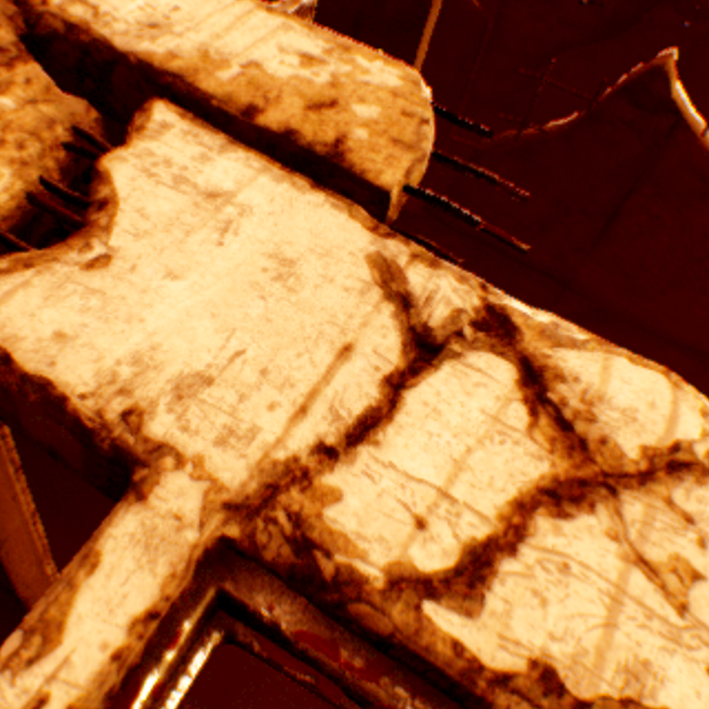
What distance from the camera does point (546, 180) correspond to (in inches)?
307

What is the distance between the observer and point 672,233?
24.7ft

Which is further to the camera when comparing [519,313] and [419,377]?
[519,313]

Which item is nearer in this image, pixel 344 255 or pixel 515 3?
pixel 344 255

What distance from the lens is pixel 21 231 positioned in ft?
4.17

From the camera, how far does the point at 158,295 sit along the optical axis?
1.16 m

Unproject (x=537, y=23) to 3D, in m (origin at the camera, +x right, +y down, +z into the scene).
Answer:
(2.42, -4.45, 9.33)

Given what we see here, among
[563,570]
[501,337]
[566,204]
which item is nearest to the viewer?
[563,570]

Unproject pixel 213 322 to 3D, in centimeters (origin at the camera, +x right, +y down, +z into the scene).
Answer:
(-23, -6, 116)

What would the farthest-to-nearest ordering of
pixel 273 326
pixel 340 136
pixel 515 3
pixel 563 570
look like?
pixel 515 3 > pixel 340 136 > pixel 273 326 > pixel 563 570

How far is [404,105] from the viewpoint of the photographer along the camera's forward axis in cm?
161

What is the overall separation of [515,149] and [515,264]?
5.14 ft

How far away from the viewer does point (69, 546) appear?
672 inches

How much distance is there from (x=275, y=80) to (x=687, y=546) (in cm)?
121

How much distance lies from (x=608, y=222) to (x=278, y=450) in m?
7.57

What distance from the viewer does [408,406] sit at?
3.77ft

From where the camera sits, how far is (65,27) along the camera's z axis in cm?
155

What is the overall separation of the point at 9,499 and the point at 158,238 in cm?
380

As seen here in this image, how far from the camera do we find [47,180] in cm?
129

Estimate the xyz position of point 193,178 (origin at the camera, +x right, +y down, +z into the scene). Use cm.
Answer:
(-32, -35, 134)

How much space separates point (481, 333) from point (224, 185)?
22.2 inches

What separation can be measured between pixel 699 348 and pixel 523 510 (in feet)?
26.9

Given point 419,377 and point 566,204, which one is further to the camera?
point 566,204
